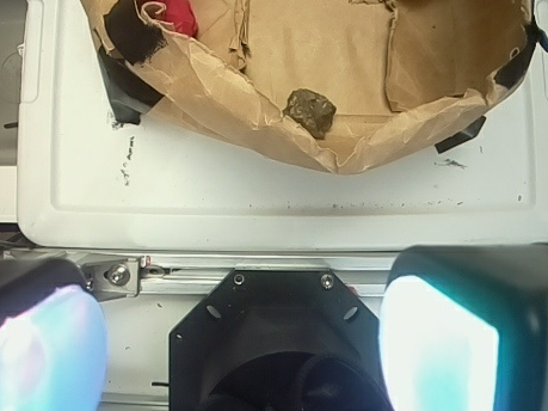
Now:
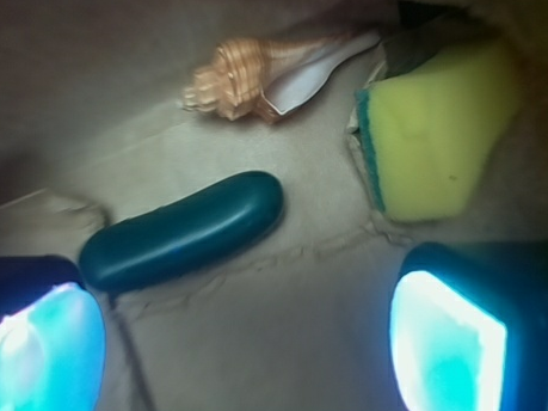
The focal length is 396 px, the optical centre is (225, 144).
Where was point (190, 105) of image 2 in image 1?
out of view
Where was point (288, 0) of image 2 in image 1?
out of view
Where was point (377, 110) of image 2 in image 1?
out of view
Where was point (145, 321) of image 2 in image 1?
out of view
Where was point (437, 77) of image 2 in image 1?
out of view
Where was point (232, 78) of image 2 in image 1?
out of view
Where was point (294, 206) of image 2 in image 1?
out of view
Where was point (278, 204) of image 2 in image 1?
out of view
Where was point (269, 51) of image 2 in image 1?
out of view
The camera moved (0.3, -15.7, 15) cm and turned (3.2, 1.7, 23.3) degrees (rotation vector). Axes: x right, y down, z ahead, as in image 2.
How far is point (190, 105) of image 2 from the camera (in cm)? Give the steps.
Match in image 1: out of view, so can't triangulate
Depth by eye ≈ 13.5 cm
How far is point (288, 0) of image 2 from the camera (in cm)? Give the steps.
Match in image 1: out of view, so can't triangulate
Depth by eye ≈ 14.1 cm
